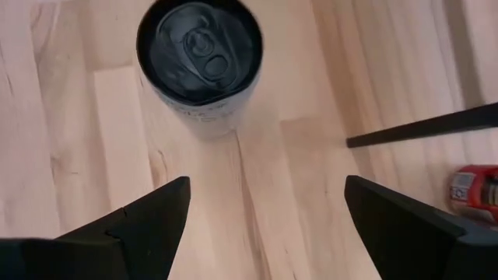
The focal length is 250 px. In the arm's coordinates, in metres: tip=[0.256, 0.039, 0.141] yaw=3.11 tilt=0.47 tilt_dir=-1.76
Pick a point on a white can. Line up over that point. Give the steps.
White can: pixel (200, 50)
Where the gripper would land: (246, 175)
Offset right in the picture: about -0.032 m
Offset up in the picture: about 0.057 m
Picture right, in the arm's axes = (cos(yaw), sin(yaw)) = (cos(3.11), sin(3.11)) = (-1.000, 0.032)
Picture up, in the arm's axes = (-sin(yaw), cos(yaw)) = (-0.032, -1.000)
Move = offset right * picture right + offset up * picture up = -0.032 * (-1.000, 0.032) + 0.057 * (-0.032, -1.000) = (0.030, -0.058) m
Target = tip + move = (0.256, 0.039) + (0.030, -0.058) = (0.286, -0.019) m
Length of the move = sqrt(0.030^2 + (-0.058)^2) = 0.065 m
Lined up before moving (within 0.02 m)? 0.065 >= 0.02, so no
